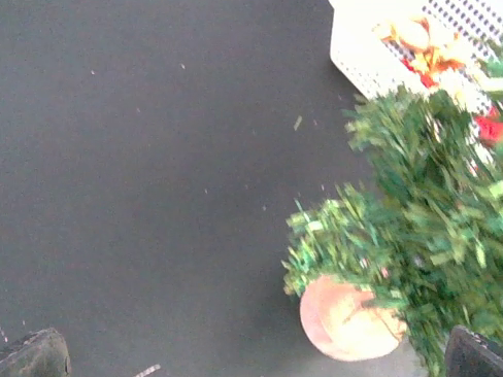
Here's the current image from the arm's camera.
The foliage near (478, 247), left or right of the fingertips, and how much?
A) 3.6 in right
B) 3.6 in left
A
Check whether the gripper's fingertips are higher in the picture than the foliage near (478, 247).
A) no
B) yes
A
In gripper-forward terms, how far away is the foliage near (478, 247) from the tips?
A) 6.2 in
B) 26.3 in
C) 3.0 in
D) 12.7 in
C
